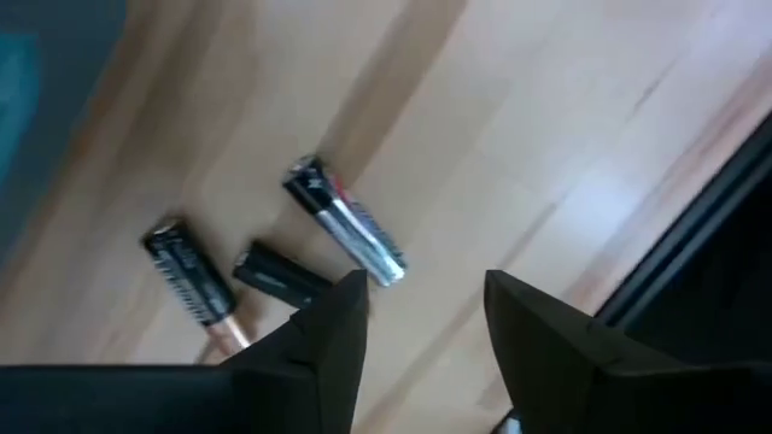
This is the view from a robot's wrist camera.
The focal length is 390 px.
In my own camera frame, to point at the dark cylindrical battery at (311, 185) I have to go up.
Measured sideways from the fingers, the position of the dark cylindrical battery at (311, 185) is 36 millimeters to the left.
The camera depth at the dark cylindrical battery at (311, 185) is 130 millimeters.
